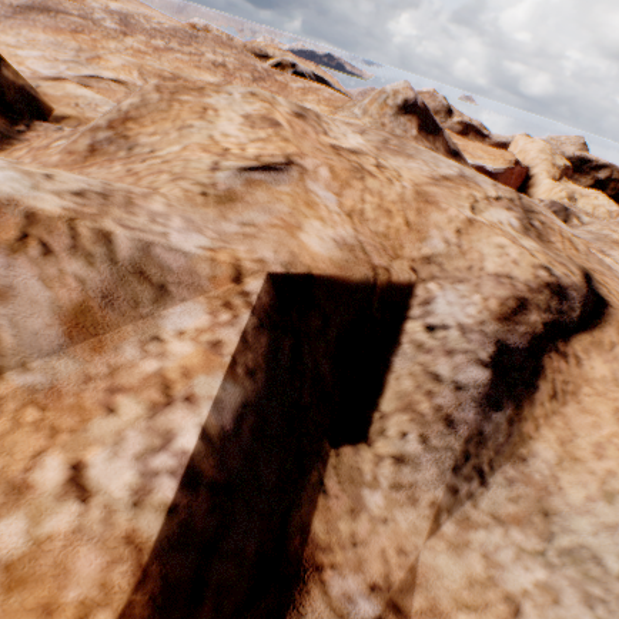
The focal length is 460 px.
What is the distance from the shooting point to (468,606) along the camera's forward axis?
12.2 ft

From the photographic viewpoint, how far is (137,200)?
414 centimetres

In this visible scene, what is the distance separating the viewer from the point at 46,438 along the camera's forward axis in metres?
2.52

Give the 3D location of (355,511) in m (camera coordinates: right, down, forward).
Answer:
(0.38, 1.73, 3.86)

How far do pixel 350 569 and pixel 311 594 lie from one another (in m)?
0.43

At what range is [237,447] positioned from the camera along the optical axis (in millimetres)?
2987

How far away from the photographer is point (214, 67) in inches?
863

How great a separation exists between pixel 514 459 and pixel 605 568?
109 cm

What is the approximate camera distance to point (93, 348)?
3.11 meters

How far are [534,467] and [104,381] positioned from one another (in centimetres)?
417

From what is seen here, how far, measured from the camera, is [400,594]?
3.54 metres

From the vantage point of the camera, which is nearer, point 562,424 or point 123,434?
point 123,434

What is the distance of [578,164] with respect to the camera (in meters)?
55.8

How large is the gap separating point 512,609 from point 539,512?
982 millimetres

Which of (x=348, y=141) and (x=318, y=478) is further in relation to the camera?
(x=348, y=141)

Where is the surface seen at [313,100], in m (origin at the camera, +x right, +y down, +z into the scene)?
(0.04, -10.69, 24.25)

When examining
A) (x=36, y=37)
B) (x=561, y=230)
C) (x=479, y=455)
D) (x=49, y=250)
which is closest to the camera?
(x=49, y=250)

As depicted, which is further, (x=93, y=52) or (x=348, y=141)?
(x=93, y=52)

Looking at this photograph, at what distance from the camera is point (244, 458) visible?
9.93 feet

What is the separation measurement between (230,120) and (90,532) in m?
5.88

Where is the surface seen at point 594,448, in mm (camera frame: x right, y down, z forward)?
(2879, 1436, 4878)

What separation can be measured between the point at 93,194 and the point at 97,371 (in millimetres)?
1773

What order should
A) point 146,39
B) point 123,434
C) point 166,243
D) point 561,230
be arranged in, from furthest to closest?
1. point 146,39
2. point 561,230
3. point 166,243
4. point 123,434
